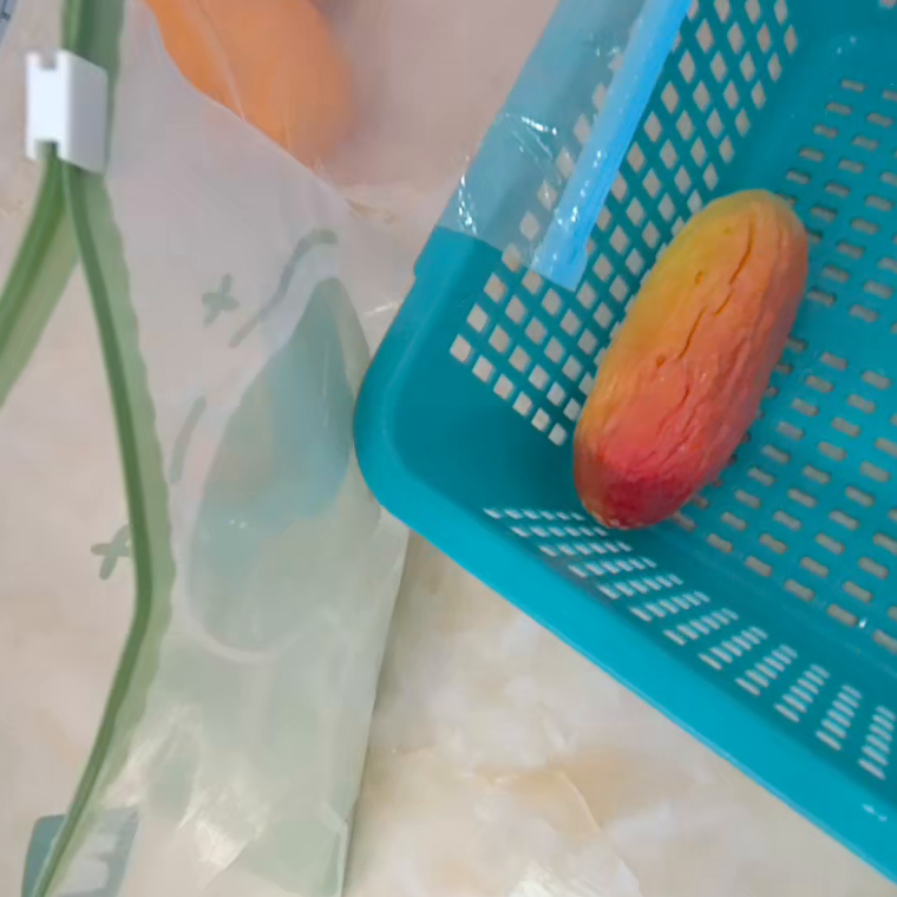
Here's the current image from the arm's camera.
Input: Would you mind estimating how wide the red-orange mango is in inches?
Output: 2.0 inches
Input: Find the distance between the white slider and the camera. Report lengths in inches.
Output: The white slider sits about 5.2 inches away.
